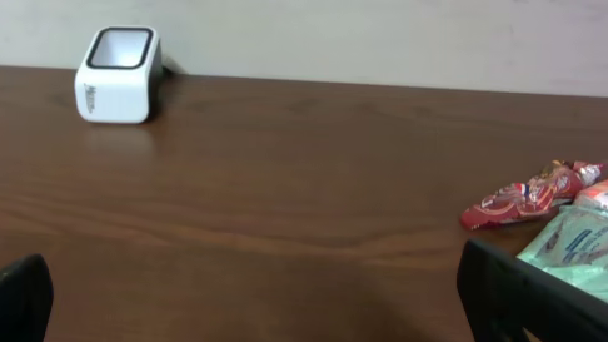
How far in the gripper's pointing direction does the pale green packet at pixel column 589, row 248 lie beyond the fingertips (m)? Estimated 0.154 metres.
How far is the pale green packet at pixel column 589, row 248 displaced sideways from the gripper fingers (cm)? Roughly 24.1 centimetres to the right for the pale green packet at pixel column 589, row 248.
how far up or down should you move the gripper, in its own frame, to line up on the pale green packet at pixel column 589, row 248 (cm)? The gripper's vertical error to the pale green packet at pixel column 589, row 248, expressed in its own frame, is 11.8 centimetres down.
